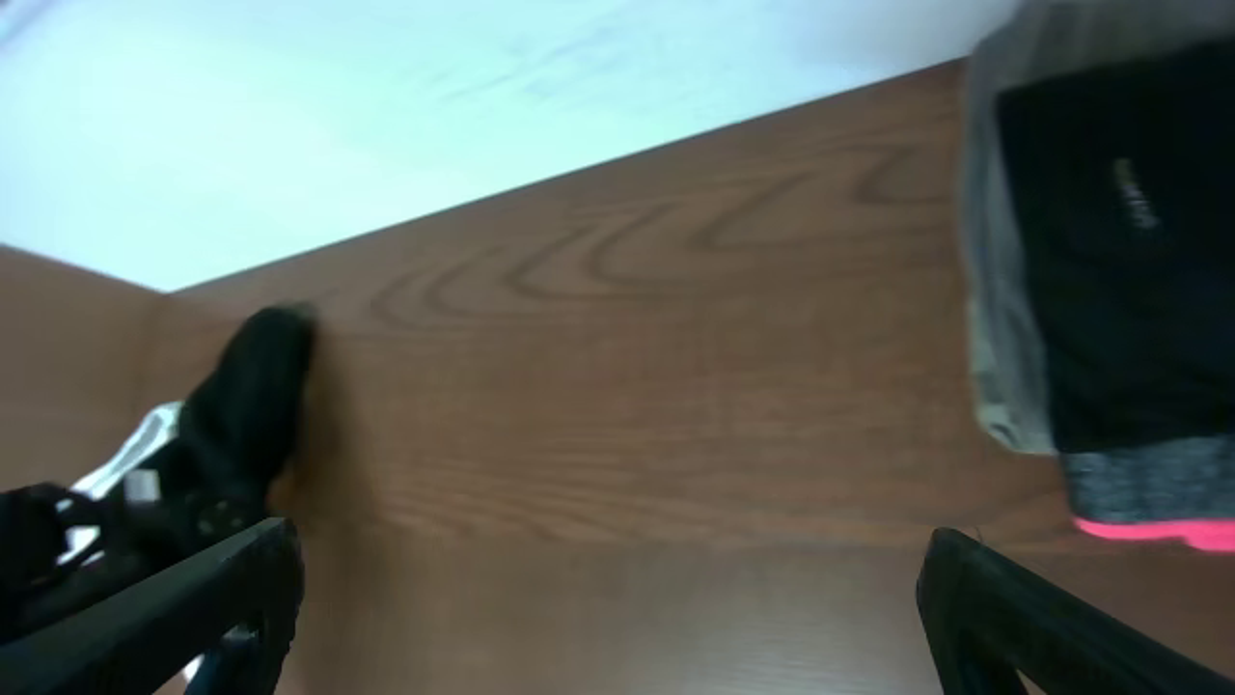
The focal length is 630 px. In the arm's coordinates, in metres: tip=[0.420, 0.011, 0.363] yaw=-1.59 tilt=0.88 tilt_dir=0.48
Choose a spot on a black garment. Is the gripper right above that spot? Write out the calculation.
Black garment: pixel (1116, 136)
Going straight down, the gripper lands at: (907, 554)
Gap right in the picture ≈ 0.141 m
Gap up in the picture ≈ 0.216 m
Picture right, in the arm's axes = (cos(yaw), sin(yaw)) = (cos(-1.59), sin(-1.59)) = (-0.019, -1.000)
Picture up, in the arm's axes = (-sin(yaw), cos(yaw)) = (1.000, -0.019)
Move = gap right · picture right + gap up · picture up = 0.141 · (-0.019, -1.000) + 0.216 · (1.000, -0.019) = (0.213, -0.145) m
New position = tip + move = (0.420, 0.011) + (0.213, -0.145) = (0.633, -0.134) m
Distance to move = √(0.213² + (-0.145)²) = 0.258 m
Lined up (within 0.02 m)? 0.258 ≥ 0.02, so no
